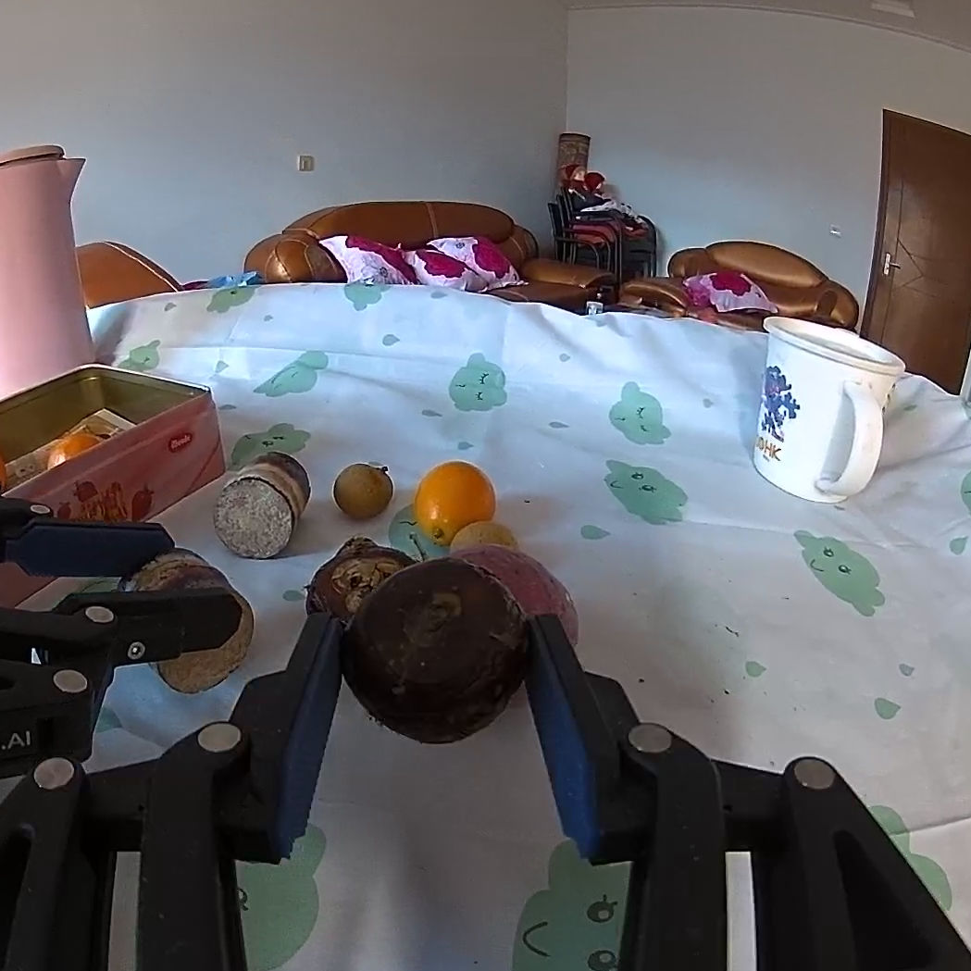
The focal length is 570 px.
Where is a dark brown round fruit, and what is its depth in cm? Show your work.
Pixel: (434, 644)
Edge pixels: (385, 725), (489, 574)
Size in pixels = √((489 − 385)² + (725 − 574)²) = 183 px
Physical size ≈ 3.8 cm
Distance = focal length × physical size ÷ size in pixels = 570 × 3.8 ÷ 183 = 11.8 cm
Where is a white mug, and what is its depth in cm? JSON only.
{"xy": [826, 381], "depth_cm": 25.7}
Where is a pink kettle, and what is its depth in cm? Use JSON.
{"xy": [3, 209], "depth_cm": 32.7}
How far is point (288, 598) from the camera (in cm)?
21.6
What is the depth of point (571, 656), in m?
0.10
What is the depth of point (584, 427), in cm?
37.7
